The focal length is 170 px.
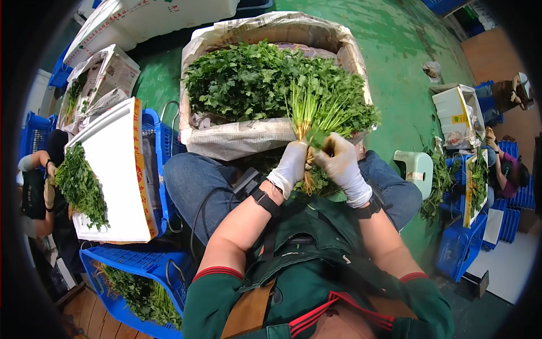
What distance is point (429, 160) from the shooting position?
2.194 ft

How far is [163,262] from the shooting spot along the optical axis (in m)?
0.449

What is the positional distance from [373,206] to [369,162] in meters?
0.368

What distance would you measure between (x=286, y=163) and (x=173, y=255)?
580 mm

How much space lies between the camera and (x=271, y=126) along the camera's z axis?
44.1 cm

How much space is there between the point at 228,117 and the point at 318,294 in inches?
19.00

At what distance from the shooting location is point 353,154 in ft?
0.940

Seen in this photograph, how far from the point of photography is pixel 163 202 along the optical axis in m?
0.439

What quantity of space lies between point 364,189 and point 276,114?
0.303m

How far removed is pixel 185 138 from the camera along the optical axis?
0.424m

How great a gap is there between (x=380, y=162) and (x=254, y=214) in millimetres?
533

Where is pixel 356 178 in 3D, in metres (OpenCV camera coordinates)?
(0.130, 0.006, 0.287)

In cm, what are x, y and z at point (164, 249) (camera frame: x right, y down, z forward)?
(-55.9, 35.3, 62.8)

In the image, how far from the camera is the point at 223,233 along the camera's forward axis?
1.002 feet

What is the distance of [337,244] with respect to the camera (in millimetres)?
349

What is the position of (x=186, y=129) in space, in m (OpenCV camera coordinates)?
(-0.268, -0.128, 0.421)

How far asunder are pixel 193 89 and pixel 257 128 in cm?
20.1

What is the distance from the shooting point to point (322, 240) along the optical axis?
36.7 centimetres
